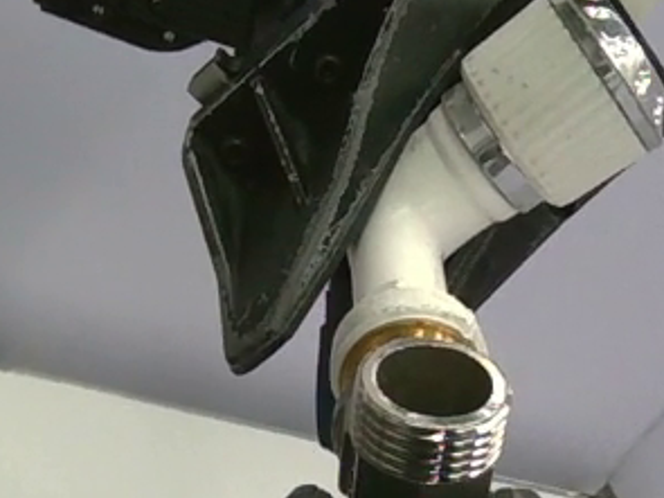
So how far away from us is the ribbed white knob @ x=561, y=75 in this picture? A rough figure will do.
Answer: ~7 in
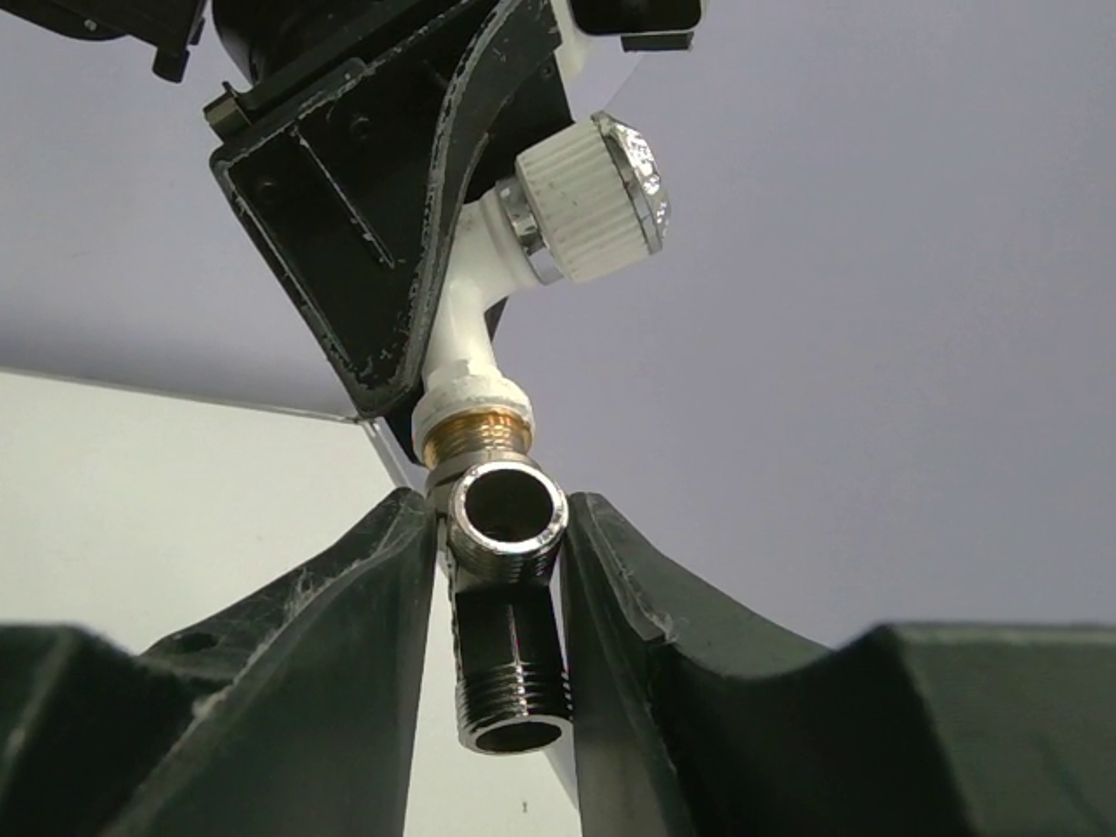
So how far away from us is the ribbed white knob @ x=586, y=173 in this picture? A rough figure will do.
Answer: ~7 in
